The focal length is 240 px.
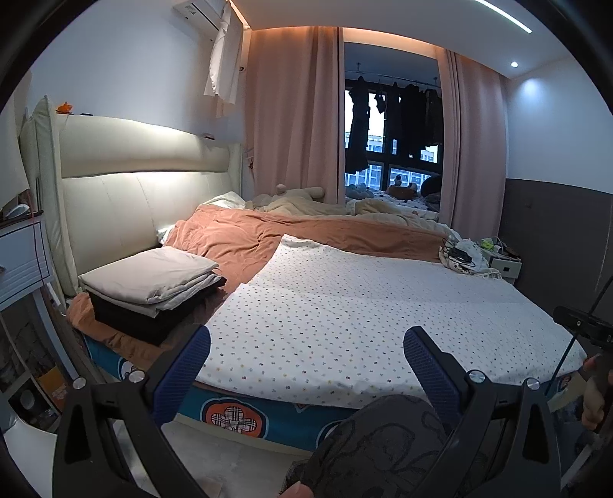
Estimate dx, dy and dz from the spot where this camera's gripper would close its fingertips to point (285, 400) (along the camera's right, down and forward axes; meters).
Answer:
(-0.033, 0.221, 0.251)

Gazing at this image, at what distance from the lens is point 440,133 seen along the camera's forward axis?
186.0 cm

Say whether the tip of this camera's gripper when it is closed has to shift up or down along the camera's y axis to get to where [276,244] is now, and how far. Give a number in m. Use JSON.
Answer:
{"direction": "up", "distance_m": 0.112}

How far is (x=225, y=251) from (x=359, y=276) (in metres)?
0.555

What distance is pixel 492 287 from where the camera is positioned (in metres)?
0.796

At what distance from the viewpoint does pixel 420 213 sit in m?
1.873

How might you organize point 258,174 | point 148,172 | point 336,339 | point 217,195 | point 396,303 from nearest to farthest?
point 336,339, point 396,303, point 148,172, point 217,195, point 258,174

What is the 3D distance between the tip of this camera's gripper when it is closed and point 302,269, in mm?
786

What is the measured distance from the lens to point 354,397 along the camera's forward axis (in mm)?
379

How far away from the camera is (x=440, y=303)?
0.689 meters

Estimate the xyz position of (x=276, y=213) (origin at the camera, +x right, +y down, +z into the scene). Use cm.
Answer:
(-15.4, -26.5, 129.2)

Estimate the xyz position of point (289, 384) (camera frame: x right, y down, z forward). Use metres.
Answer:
(-0.026, 0.223, 0.385)

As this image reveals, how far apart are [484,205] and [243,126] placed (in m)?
2.318

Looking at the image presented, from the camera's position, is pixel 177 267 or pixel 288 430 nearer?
pixel 288 430

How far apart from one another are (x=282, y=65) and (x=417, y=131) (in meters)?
1.512

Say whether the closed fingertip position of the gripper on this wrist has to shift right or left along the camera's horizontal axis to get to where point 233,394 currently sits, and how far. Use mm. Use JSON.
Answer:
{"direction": "left", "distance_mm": 139}

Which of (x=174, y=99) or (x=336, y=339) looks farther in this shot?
(x=174, y=99)

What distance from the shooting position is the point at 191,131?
4.289 feet

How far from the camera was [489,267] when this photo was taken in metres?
0.966

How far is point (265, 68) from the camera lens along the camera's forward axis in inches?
61.45

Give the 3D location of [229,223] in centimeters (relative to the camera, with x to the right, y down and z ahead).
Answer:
(-38.1, -19.4, 116.1)

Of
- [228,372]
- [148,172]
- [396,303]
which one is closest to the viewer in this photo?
[228,372]

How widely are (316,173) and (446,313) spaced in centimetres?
156.1

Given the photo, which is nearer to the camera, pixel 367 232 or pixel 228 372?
pixel 228 372

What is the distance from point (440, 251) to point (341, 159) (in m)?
1.083

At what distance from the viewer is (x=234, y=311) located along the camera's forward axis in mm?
578

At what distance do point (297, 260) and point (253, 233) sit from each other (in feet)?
0.890
